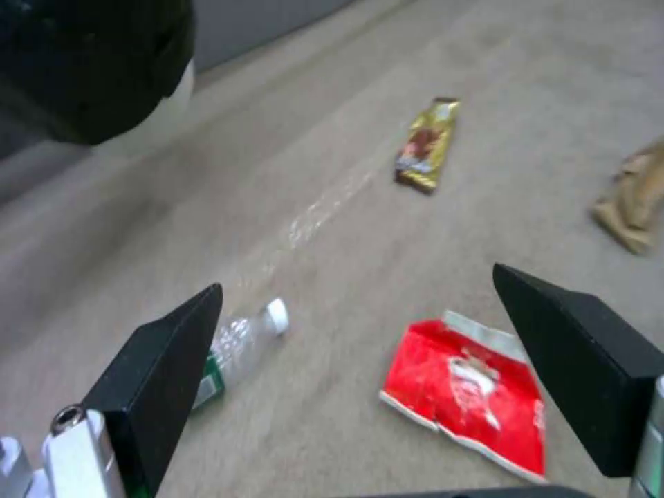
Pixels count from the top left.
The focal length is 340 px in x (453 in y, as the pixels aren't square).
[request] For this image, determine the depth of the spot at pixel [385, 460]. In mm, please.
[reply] 348 millimeters or so.
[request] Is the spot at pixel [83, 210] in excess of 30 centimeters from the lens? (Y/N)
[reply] Y
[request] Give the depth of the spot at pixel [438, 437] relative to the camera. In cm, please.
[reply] I'd estimate 35.7 centimeters.
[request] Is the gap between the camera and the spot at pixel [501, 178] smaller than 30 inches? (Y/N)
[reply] Y
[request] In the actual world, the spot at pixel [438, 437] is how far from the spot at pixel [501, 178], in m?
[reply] Around 0.367 meters, point to point.
